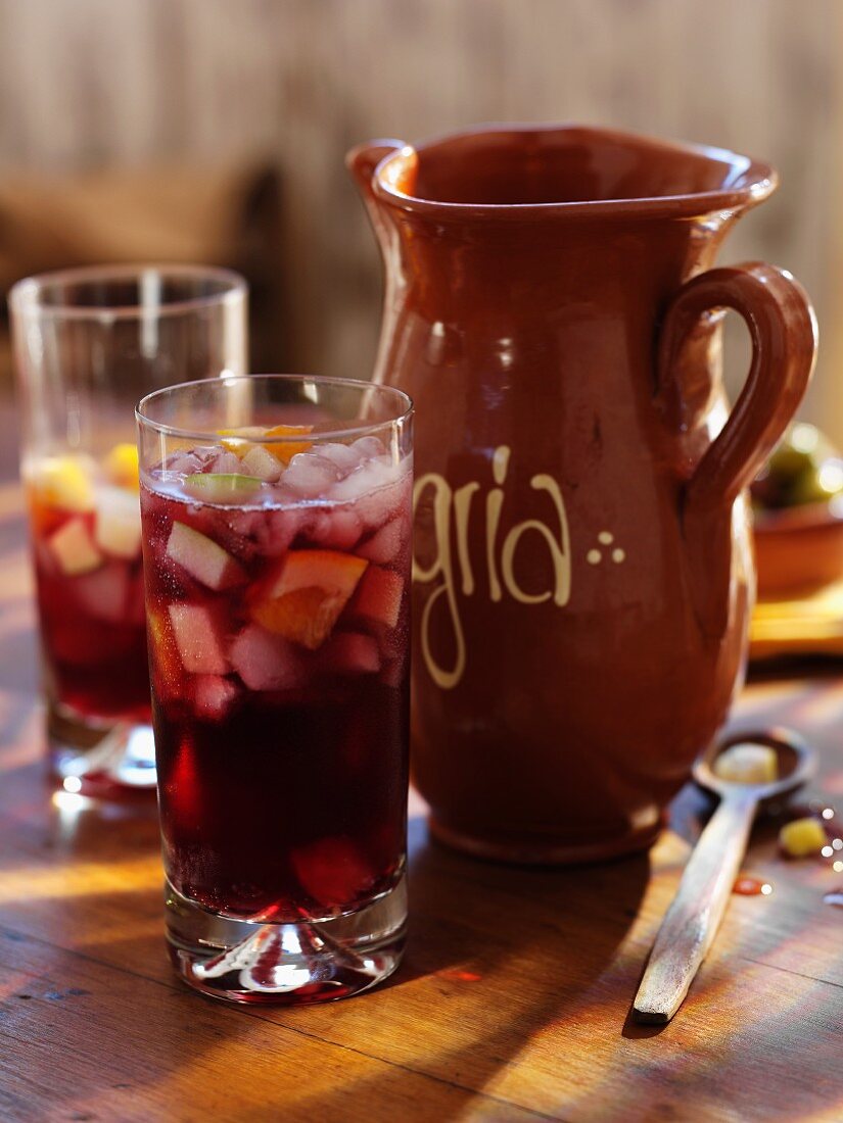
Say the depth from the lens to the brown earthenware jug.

64.4 cm

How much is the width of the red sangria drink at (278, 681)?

6.6 cm

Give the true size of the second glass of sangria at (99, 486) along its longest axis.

16.7 cm

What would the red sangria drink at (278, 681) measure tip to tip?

16.1 cm

